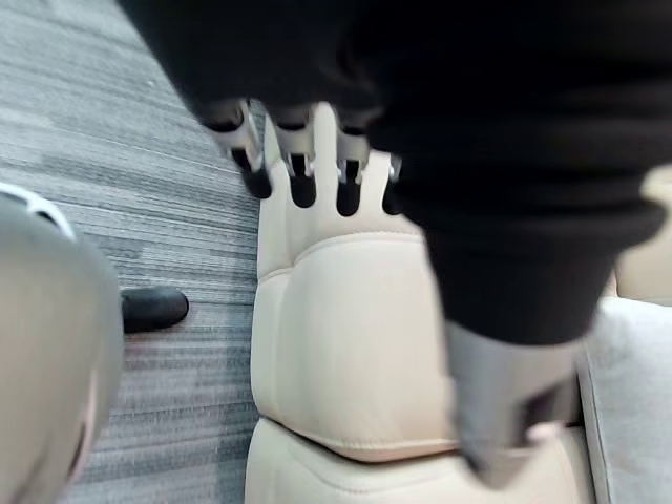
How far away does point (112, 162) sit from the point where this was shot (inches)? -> 20.6 inches.
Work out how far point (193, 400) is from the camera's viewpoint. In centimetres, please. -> The camera is 51.9 centimetres from point (193, 400).
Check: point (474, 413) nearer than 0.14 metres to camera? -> yep
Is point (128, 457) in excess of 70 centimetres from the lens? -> nope
